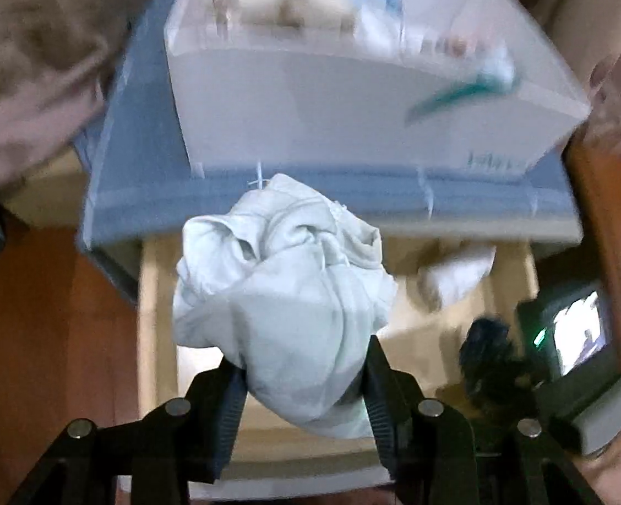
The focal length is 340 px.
From where the camera stands, is pixel column 481, row 273 or pixel column 300, row 289 closer?
[A] pixel column 481, row 273
[B] pixel column 300, row 289
[B] pixel column 300, row 289
From where the camera stands, is pixel column 233, row 277 or pixel column 365, row 137 closer?
[A] pixel column 365, row 137
[B] pixel column 233, row 277
[B] pixel column 233, row 277
From where the camera stands, is pixel column 43, row 418 or pixel column 285, row 357 closer?
[A] pixel column 285, row 357
[B] pixel column 43, row 418
[A] pixel column 285, row 357
Taking depth into account, what's the distance between pixel column 285, row 357 and pixel column 311, row 484?
[A] 4.0 cm
[B] 8.2 cm
[C] 16.9 cm
[D] 34.8 cm
[C] 16.9 cm
Tell me the distance between the camera and pixel column 311, row 484.
[A] 19.9 cm
[B] 10.8 cm
[A] 19.9 cm
Estimate the true distance between pixel column 365, row 137 and pixel column 233, row 277.
[A] 32.6 cm
[B] 3.4 cm
[C] 15.3 cm
[D] 7.2 cm
[C] 15.3 cm
